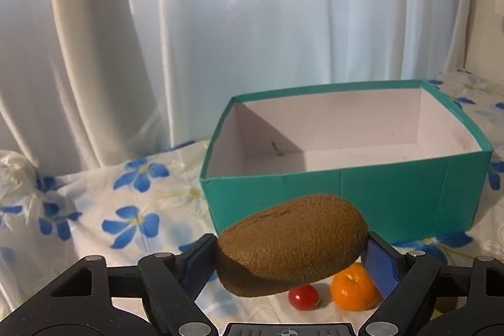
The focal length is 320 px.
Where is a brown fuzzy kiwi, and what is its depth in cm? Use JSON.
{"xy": [304, 240], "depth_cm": 12.1}
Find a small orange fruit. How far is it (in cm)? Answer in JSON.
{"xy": [351, 288], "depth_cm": 25.2}
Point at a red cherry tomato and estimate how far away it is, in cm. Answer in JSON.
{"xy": [304, 297], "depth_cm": 26.4}
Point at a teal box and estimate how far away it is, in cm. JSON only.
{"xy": [396, 148], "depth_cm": 47.5}
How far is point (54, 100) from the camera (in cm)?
41.1
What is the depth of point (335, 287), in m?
0.260
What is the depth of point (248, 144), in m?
0.492
